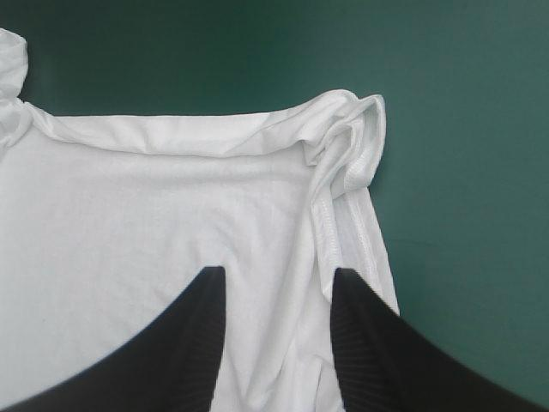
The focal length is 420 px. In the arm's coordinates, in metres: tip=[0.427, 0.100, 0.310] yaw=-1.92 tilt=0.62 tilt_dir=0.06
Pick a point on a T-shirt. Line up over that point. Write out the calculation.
T-shirt: at (155, 215)
Where the gripper would land: (349, 283)
Offset right in the picture ≈ -0.172 m
Offset up in the picture ≈ 0.055 m
Picture right, in the arm's axes = (cos(yaw), sin(yaw)) = (cos(-1.92), sin(-1.92)) = (-0.342, -0.940)
Picture up, in the arm's axes = (-sin(yaw), cos(yaw)) = (0.940, -0.342)
Move = offset right × picture right + offset up × picture up = -0.172 × (-0.342, -0.940) + 0.055 × (0.940, -0.342) = (0.111, 0.143) m
Target = tip + move = (0.427, 0.100) + (0.111, 0.143) = (0.538, 0.243) m
Distance to move = √(0.111² + 0.143²) = 0.181 m
Lined up before moving (within 0.02 m)? 0.181 ≥ 0.02, so no
